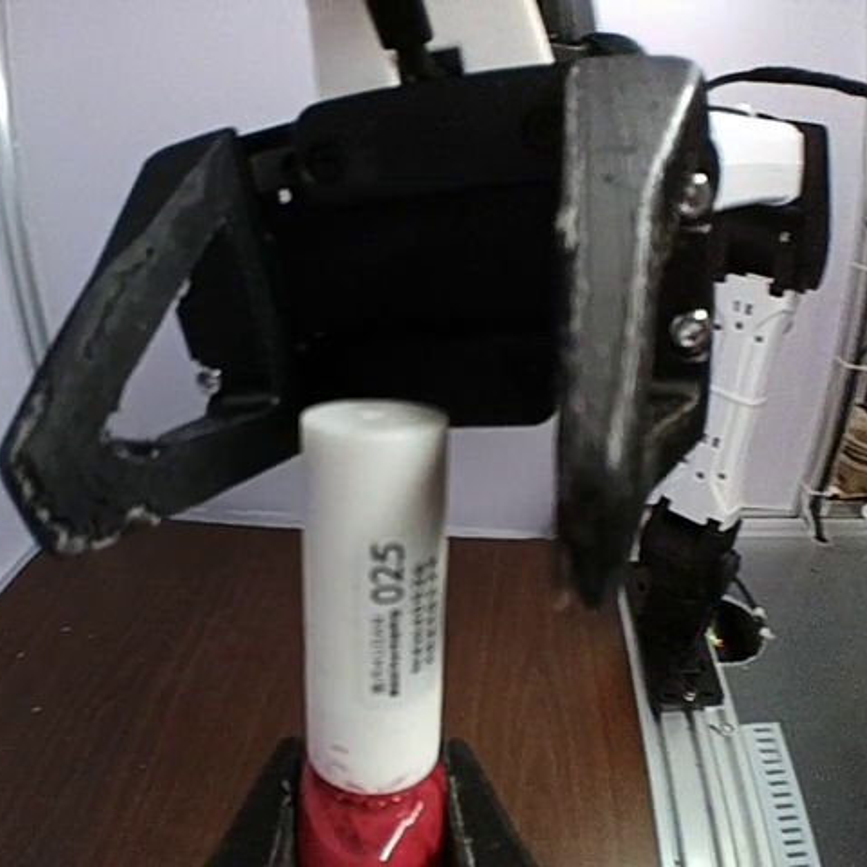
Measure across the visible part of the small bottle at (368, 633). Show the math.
Real size ≈ 1.4 cm
Opposite edges: (305, 633), (442, 634)
Apparent size = sqrt((442 - 305)^2 + (634 - 633)^2) = 137 px
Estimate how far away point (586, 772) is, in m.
0.410
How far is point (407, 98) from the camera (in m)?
0.090
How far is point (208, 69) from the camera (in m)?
0.561
